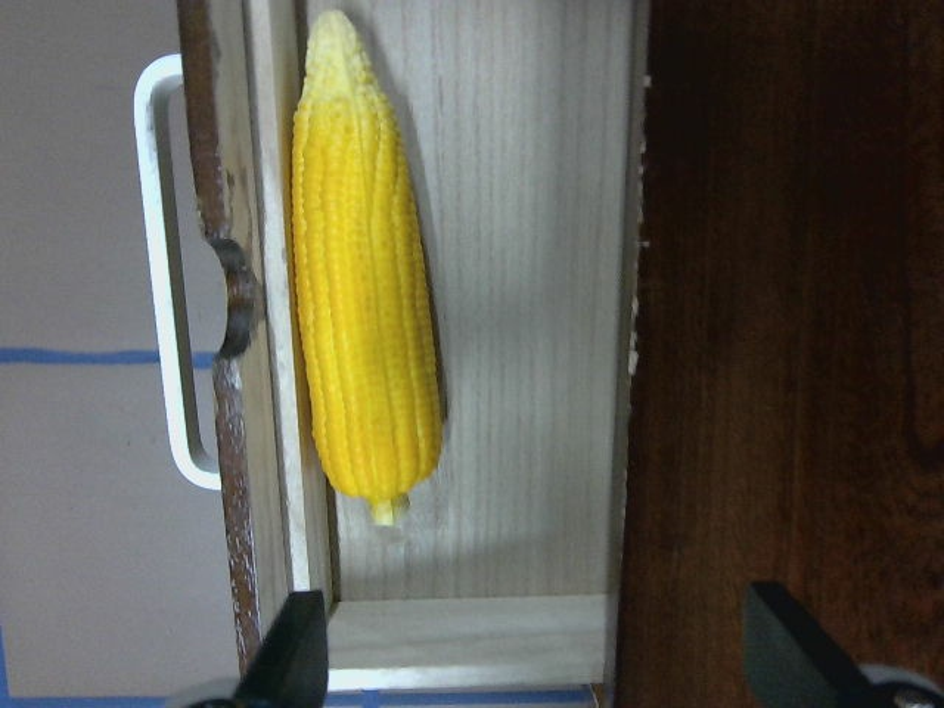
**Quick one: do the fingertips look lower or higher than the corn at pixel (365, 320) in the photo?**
lower

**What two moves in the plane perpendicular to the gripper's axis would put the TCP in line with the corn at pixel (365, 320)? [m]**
0.049 m to the left, then 0.062 m up

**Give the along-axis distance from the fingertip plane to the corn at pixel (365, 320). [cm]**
7.2 cm

